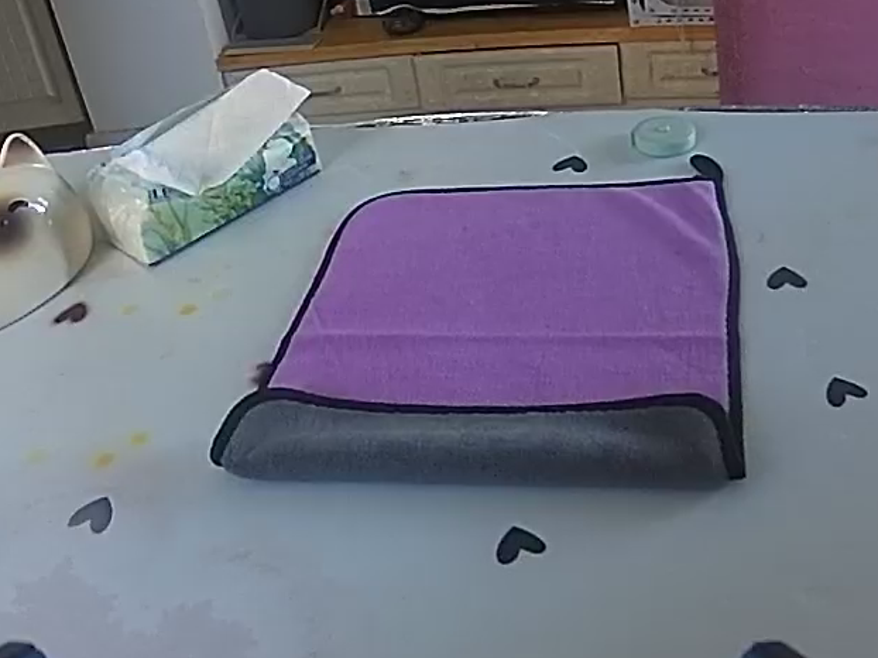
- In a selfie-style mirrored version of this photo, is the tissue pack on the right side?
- yes
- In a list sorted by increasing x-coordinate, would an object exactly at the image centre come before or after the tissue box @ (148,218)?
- after
